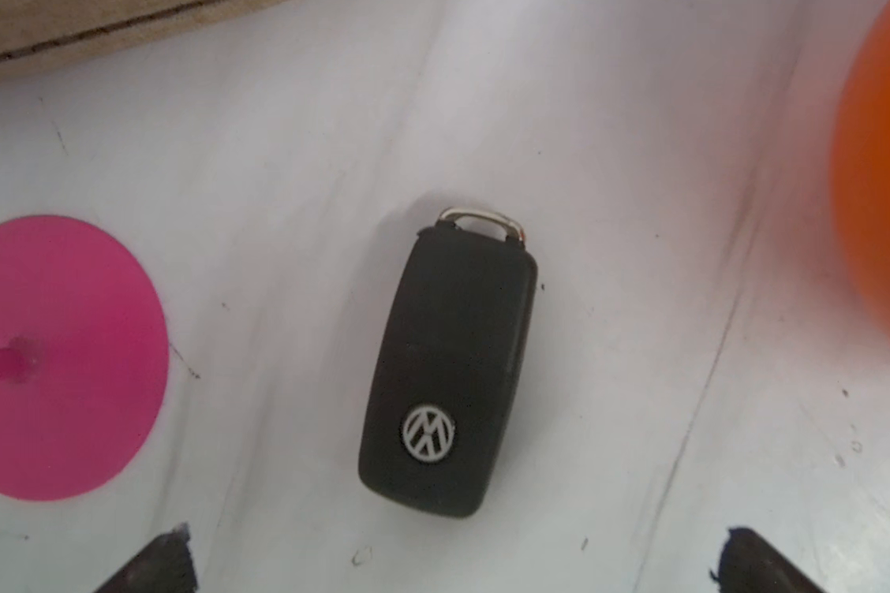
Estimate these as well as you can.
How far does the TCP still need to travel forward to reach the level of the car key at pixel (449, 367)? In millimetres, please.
36 millimetres in the pointing direction.
